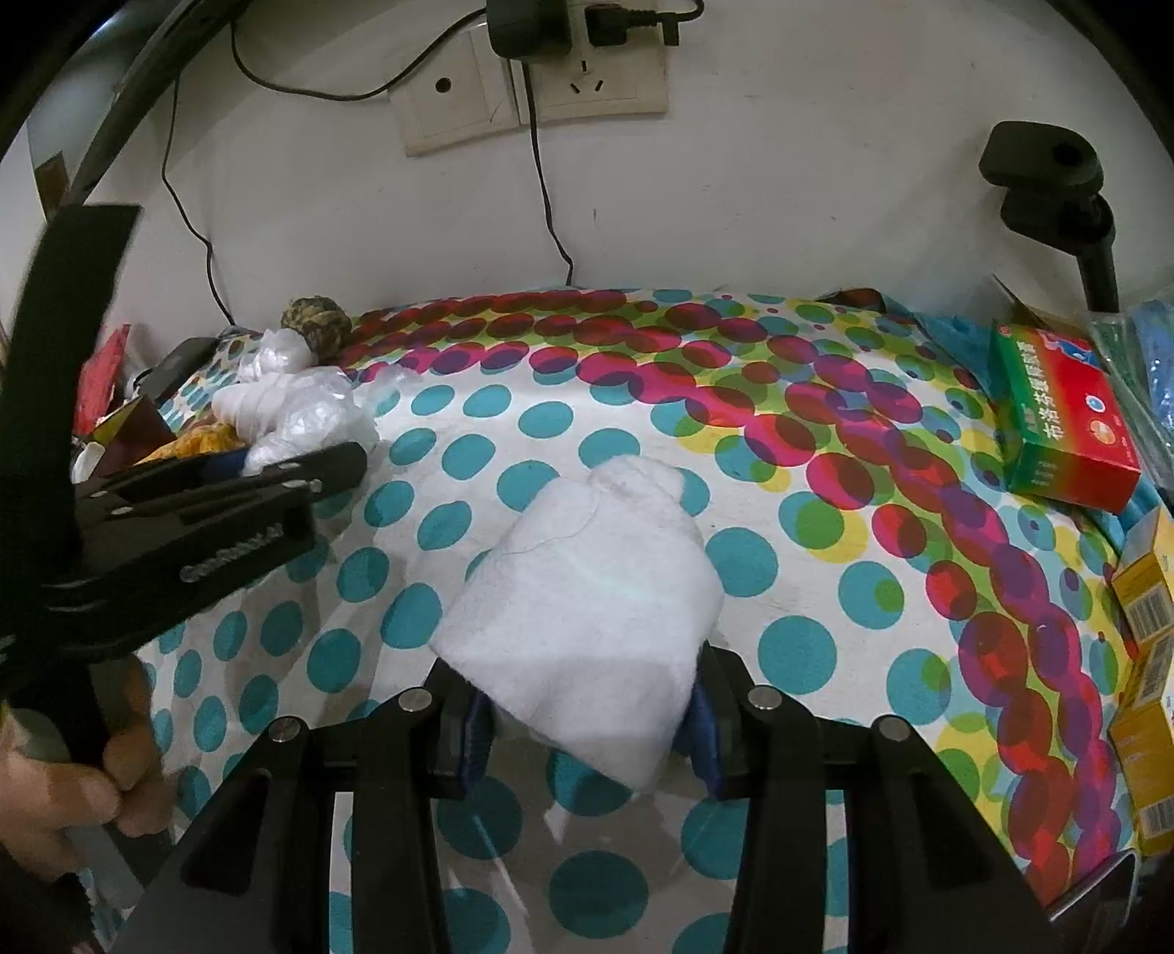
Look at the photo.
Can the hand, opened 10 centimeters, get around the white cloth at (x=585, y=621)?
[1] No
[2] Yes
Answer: [2] Yes
